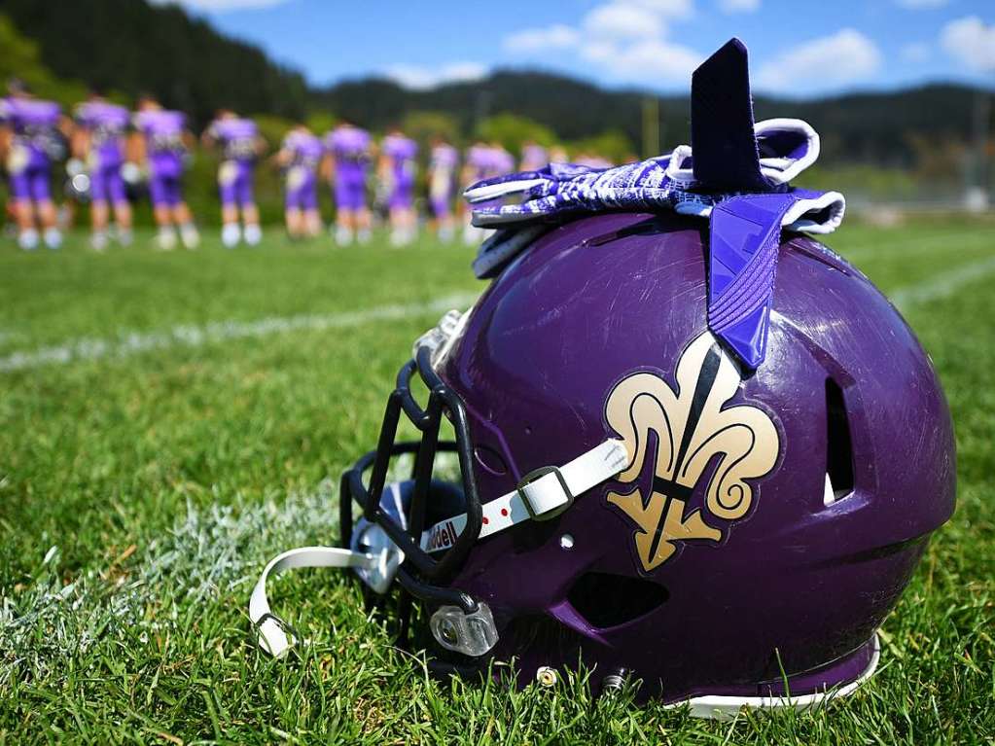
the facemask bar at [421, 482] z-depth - 66.1 cm
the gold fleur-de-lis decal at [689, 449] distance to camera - 60.6 cm
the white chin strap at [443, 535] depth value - 67.6 cm
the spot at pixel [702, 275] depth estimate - 62.5 cm
